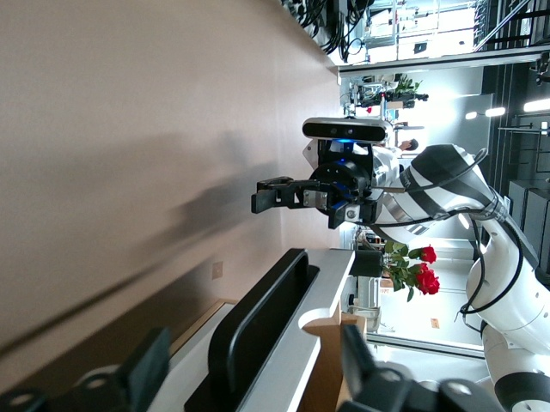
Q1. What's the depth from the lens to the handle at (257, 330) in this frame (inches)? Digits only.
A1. 9.6

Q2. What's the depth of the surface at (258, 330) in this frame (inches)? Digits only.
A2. 9.6

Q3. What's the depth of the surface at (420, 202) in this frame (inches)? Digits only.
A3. 17.3

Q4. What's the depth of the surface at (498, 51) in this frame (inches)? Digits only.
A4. 47.4

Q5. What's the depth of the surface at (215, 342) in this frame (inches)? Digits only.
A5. 7.4

